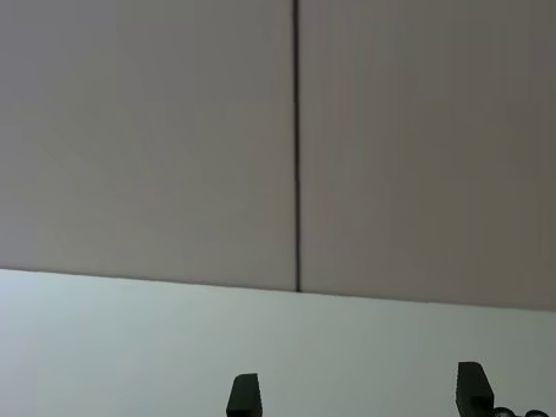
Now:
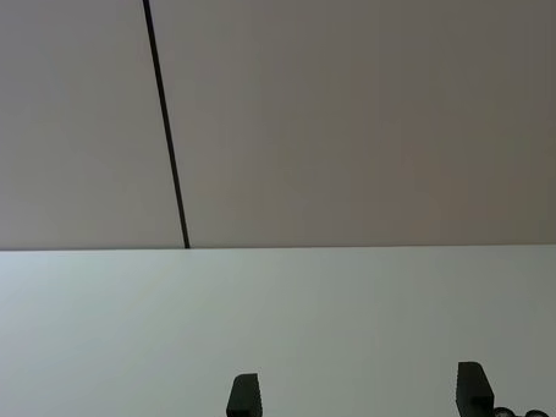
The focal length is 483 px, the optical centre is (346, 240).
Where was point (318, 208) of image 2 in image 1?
[441, 266]
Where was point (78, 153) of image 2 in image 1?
[218, 194]
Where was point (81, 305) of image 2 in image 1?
[206, 341]
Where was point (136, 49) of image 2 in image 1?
[288, 102]
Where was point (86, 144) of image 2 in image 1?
[226, 187]
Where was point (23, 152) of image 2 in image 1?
[169, 189]
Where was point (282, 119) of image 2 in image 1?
[419, 177]
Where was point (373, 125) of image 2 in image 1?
[511, 189]
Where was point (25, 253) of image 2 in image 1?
[153, 282]
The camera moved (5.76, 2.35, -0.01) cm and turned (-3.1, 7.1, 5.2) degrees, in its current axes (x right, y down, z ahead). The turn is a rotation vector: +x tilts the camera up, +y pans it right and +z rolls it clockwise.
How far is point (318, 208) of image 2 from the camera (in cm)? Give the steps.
In image 1: (441, 266)
Lens distortion: small
With the camera's turn undone = (441, 266) rotated by (3.1, -7.1, -5.2) degrees = (381, 234)
Shift in x = 381 - 318 = 63 px
Pixels from centre = 381 - 346 = 35 px
Depth = (focal length * move right - pixels from centre * move ahead) / shift = (483 * 5.76 - 35 * (-0.01)) / 63 = (2782.08 - (-0.35)) / 63 = 2782.43 / 63 = 44.2 cm
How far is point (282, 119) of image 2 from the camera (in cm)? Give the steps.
In image 1: (419, 177)
Lens distortion: small
With the camera's turn undone = (419, 177) rotated by (3.1, -7.1, -5.2) degrees = (352, 147)
Shift in x = 352 - 282 = 70 px
Pixels from centre = 352 - 346 = 6 px
Depth = (focal length * move right - pixels from centre * move ahead) / shift = (483 * 5.76 - 6 * (-0.01)) / 70 = (2782.08 - (-0.06)) / 70 = 2782.14 / 70 = 39.7 cm
